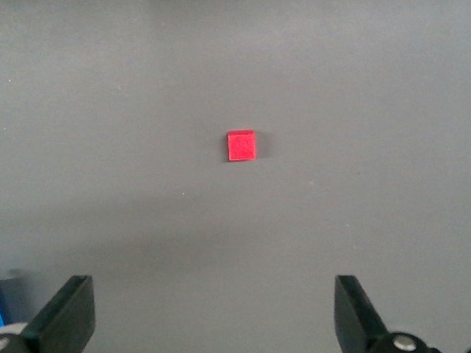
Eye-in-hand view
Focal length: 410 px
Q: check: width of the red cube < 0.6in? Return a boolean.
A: False
